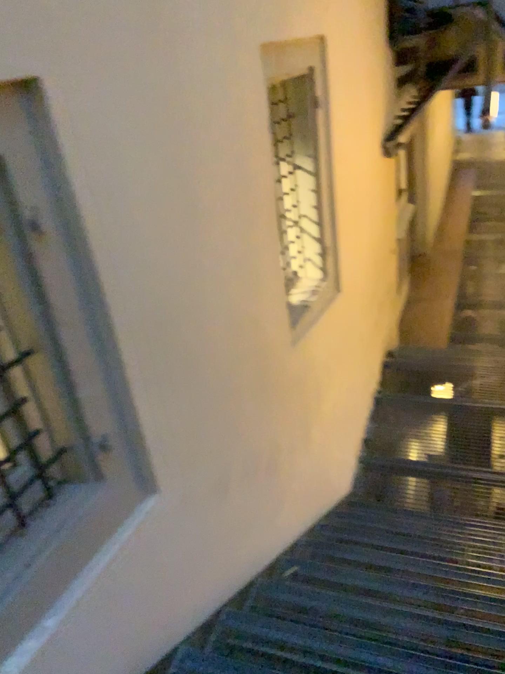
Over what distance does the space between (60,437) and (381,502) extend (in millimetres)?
2818

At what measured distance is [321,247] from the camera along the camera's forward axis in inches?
149

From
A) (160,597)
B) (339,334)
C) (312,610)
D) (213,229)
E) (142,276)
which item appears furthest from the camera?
(339,334)

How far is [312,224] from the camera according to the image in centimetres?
376

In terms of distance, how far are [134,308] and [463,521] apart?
284cm

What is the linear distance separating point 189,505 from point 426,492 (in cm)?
250

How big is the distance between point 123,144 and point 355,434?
3522mm

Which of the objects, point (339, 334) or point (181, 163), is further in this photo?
point (339, 334)

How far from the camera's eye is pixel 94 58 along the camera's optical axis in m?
1.50

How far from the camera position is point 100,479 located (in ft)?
5.69

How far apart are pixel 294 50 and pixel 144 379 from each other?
6.57 feet

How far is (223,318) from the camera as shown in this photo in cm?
232

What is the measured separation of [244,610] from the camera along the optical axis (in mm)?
2254

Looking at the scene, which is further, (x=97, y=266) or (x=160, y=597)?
(x=160, y=597)

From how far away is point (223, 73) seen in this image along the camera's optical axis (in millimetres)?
2174

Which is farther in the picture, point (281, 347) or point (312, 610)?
point (281, 347)

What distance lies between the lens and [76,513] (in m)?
1.63

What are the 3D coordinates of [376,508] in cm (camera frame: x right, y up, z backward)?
(84, -120, -380)

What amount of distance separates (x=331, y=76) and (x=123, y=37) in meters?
2.26

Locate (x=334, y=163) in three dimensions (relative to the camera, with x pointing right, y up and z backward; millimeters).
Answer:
(552, 1108, -3760)

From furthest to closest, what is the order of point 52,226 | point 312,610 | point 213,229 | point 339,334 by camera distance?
point 339,334, point 312,610, point 213,229, point 52,226

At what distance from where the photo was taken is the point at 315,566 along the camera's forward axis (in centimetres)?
284

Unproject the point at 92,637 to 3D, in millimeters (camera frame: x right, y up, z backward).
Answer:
(-448, -865, -1588)
